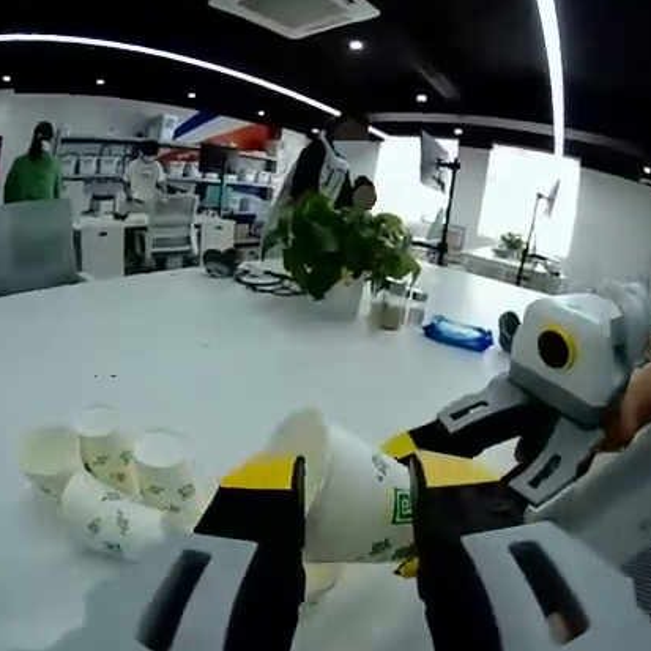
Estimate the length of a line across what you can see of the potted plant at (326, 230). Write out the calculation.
Physical span ≈ 30.6 cm
Endpoints: (296, 201), (382, 284)
Span in pixels = √((382 - 296)² + (284 - 201)²) = 120 px
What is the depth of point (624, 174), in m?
3.852
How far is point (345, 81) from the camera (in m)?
4.232
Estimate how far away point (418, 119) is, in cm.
504.2
